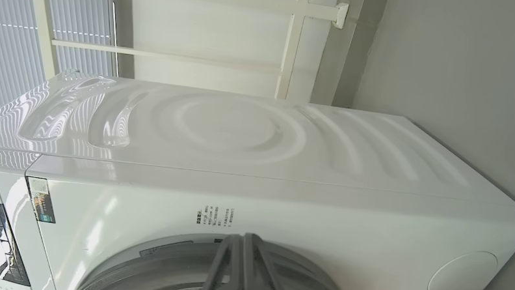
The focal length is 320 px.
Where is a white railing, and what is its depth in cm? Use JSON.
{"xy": [294, 7], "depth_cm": 100.4}
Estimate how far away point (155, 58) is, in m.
1.167
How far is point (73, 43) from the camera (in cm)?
109.2
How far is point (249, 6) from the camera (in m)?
1.014
